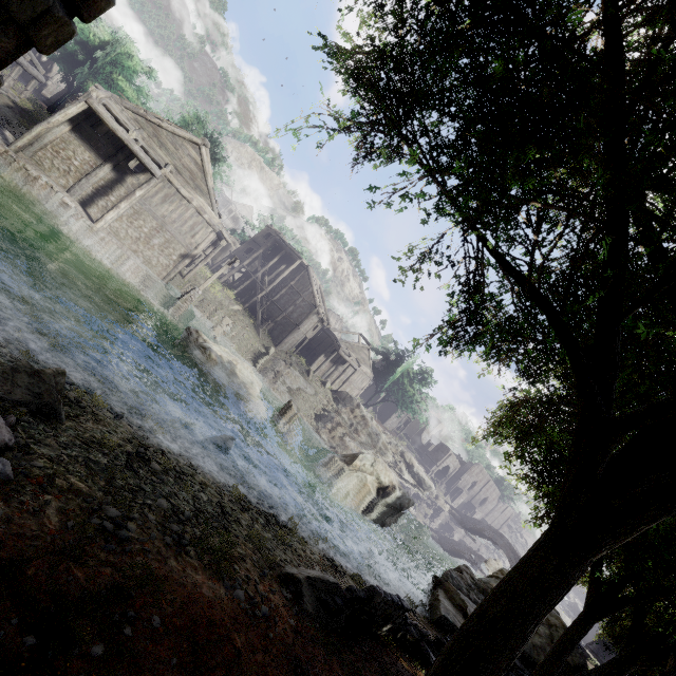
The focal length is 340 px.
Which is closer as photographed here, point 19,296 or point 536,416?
point 536,416

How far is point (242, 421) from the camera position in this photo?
59.0 ft

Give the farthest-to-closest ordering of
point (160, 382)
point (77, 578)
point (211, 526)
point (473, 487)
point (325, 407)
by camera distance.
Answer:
point (473, 487) > point (325, 407) > point (160, 382) > point (211, 526) > point (77, 578)

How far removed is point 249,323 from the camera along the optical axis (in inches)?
1427

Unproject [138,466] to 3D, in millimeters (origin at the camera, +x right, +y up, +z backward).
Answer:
(-3877, -2499, -6582)

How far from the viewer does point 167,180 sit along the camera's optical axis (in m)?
22.5

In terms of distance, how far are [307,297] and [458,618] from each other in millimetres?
31542

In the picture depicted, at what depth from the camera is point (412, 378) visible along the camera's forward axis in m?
54.8

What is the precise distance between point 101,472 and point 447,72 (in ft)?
23.8

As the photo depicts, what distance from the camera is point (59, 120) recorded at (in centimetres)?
1762

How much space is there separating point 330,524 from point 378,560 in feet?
8.59

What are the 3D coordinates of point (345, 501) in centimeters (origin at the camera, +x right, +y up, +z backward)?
(51, -1040, -2155)

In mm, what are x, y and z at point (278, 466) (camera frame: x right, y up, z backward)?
(-3004, -6461, -17016)

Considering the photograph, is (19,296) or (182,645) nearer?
(182,645)

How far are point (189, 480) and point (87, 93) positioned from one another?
32552mm

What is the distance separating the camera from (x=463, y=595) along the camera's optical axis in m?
15.4

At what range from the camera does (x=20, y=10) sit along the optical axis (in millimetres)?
2586

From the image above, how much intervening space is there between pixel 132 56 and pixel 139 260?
91.6ft

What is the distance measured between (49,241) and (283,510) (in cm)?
1649

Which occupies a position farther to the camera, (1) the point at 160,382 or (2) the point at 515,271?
(1) the point at 160,382

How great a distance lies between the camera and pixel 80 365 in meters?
9.17

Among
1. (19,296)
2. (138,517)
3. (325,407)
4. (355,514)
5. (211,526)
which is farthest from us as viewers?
(325,407)

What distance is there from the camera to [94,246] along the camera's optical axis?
776 inches
